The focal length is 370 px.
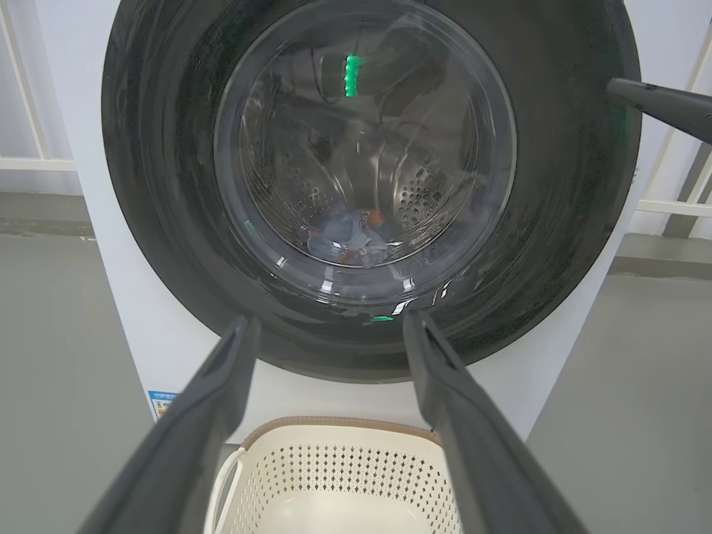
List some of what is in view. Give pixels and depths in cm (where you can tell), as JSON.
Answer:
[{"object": "drum", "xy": [417, 185]}, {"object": "washing machine door", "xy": [166, 185], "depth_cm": 33.0}]

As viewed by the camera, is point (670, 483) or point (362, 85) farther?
point (670, 483)

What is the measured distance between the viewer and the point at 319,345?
1.361ft

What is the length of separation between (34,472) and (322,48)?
0.722m

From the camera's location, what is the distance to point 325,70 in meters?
0.327

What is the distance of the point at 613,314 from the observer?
0.983m

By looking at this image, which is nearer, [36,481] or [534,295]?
[534,295]

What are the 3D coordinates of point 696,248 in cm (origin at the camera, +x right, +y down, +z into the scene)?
(117.0, -6.2, 124.3)

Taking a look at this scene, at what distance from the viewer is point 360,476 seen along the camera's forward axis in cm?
52.5

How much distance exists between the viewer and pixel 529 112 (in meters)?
0.300

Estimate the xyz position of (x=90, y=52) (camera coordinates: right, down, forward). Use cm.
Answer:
(-22.4, -18.1, 28.1)

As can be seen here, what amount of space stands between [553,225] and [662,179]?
1262 millimetres

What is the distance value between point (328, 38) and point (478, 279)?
0.898ft

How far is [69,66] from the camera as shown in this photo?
28.8 centimetres

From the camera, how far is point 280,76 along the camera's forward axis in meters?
0.329

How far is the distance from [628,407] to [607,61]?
0.696 meters

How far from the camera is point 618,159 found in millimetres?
300

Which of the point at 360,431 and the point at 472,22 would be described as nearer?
the point at 472,22
